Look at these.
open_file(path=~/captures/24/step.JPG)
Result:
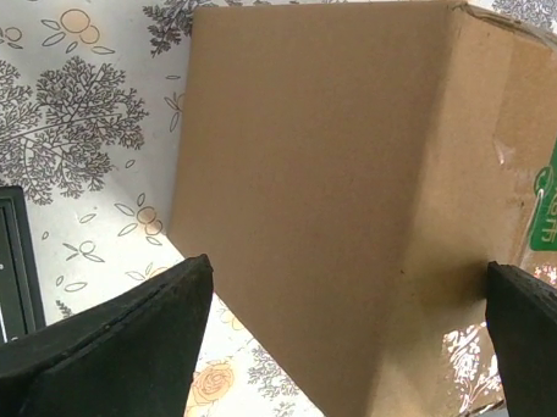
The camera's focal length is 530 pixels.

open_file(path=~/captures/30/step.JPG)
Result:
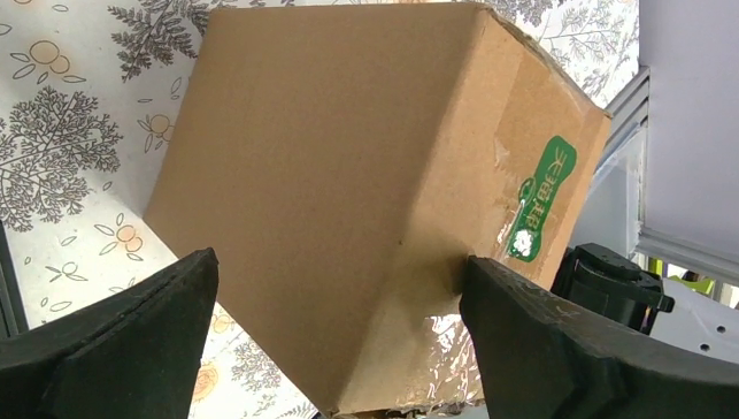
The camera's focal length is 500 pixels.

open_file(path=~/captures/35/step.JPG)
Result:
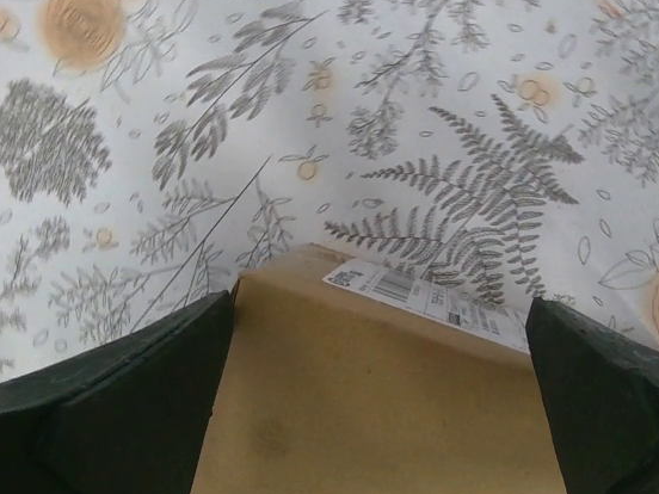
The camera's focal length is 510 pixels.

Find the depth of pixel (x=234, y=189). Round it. Depth: 0.25 meters.
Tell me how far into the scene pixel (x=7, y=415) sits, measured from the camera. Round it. That's 0.07 meters.
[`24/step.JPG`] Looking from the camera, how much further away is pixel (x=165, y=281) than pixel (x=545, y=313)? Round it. 0.03 meters, approximately.
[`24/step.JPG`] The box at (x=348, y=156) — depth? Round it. Approximately 0.14 meters.
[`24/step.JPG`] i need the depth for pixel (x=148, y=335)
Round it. I'd say 0.11 meters.
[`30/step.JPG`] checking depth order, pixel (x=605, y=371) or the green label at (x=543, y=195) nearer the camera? Pixel (x=605, y=371) is closer to the camera.
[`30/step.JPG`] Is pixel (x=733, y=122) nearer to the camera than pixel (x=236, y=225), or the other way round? Pixel (x=236, y=225) is nearer.
